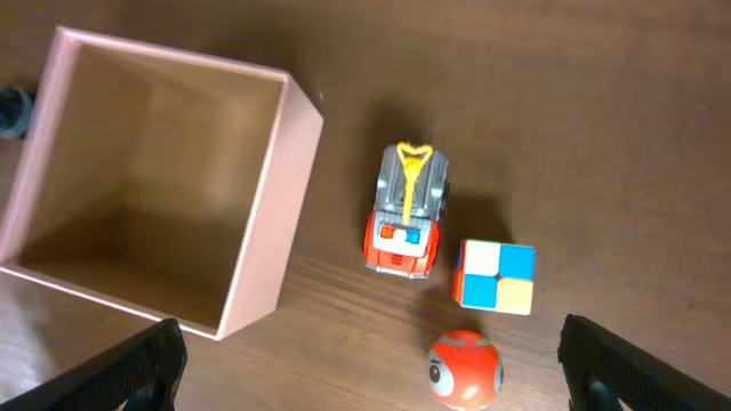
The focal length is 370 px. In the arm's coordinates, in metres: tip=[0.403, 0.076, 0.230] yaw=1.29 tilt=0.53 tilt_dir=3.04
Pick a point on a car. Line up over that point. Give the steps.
Car: pixel (412, 187)
Spot straight below the gripper: (390, 271)
Error right in the picture ≈ 0.017 m
Error up in the picture ≈ 0.062 m
Picture right, in the arm's axes = (cos(yaw), sin(yaw)) = (cos(1.29), sin(1.29)) = (0.277, 0.961)
Picture up, in the arm's axes = (-sin(yaw), cos(yaw)) = (-0.961, 0.277)
Move = error right · picture right + error up · picture up = 0.017 · (0.277, 0.961) + 0.062 · (-0.961, 0.277) = (-0.055, 0.034) m
New position = tip + move = (0.403, 0.076) + (-0.055, 0.034) = (0.348, 0.110) m
Distance to move = √((-0.055)² + 0.034²) = 0.065 m
Already lined up (within 0.02 m)? 0.065 ≥ 0.02, so no
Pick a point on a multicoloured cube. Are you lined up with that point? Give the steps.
Multicoloured cube: pixel (493, 280)
Spot straight below the gripper: (390, 271)
Error right in the picture ≈ 0.077 m
Error up in the picture ≈ -0.004 m
Picture right, in the arm's axes = (cos(yaw), sin(yaw)) = (cos(1.29), sin(1.29)) = (0.277, 0.961)
Picture up, in the arm's axes = (-sin(yaw), cos(yaw)) = (-0.961, 0.277)
Move = error right · picture right + error up · picture up = 0.077 · (0.277, 0.961) + (-0.004) · (-0.961, 0.277) = (0.025, 0.073) m
New position = tip + move = (0.403, 0.076) + (0.025, 0.073) = (0.428, 0.149) m
Distance to move = √(0.025² + 0.073²) = 0.077 m
Lined up (within 0.02 m)? 0.077 ≥ 0.02, so no
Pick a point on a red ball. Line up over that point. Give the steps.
Red ball: pixel (465, 364)
Spot straight below the gripper: (390, 271)
Error right in the picture ≈ 0.055 m
Error up in the picture ≈ -0.065 m
Picture right, in the arm's axes = (cos(yaw), sin(yaw)) = (cos(1.29), sin(1.29)) = (0.277, 0.961)
Picture up, in the arm's axes = (-sin(yaw), cos(yaw)) = (-0.961, 0.277)
Move = error right · picture right + error up · picture up = 0.055 · (0.277, 0.961) + (-0.065) · (-0.961, 0.277) = (0.078, 0.035) m
New position = tip + move = (0.403, 0.076) + (0.078, 0.035) = (0.481, 0.111) m
Distance to move = √(0.078² + 0.035²) = 0.085 m
Already lined up (within 0.02 m)? 0.085 ≥ 0.02, so no
